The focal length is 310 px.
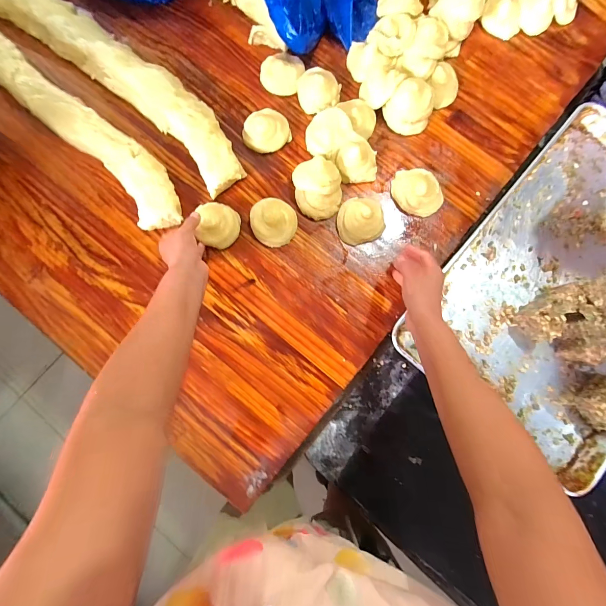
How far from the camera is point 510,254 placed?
1.943 feet

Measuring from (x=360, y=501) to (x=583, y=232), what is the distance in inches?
25.70

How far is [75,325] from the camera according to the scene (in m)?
0.525

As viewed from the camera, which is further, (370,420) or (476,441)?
(370,420)

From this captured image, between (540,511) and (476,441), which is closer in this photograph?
(540,511)

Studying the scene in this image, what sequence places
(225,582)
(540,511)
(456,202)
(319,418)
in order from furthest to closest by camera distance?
(456,202) > (319,418) > (540,511) > (225,582)

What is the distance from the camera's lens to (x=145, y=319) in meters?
0.358

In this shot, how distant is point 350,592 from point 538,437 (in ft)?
1.560

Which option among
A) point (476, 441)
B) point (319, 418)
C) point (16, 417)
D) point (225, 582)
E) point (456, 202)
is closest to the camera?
point (225, 582)

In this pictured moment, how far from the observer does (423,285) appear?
1.390 feet

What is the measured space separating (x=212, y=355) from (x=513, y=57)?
0.804 m

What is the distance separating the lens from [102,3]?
62.5 cm

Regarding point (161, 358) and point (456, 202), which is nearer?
point (161, 358)

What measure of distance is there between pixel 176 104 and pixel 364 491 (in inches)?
29.80

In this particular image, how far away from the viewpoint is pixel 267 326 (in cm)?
53.2

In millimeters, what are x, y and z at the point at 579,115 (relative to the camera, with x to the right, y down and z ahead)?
(522, -355, 585)

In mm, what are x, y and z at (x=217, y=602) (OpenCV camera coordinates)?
(-60, 209, 216)

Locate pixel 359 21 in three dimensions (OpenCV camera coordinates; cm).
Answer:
(11.1, -55.0, 60.5)

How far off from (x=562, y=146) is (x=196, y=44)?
0.748m

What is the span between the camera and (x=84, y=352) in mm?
526

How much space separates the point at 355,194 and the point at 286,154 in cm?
15.0

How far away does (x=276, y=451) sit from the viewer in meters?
0.503

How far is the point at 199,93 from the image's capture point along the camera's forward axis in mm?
589
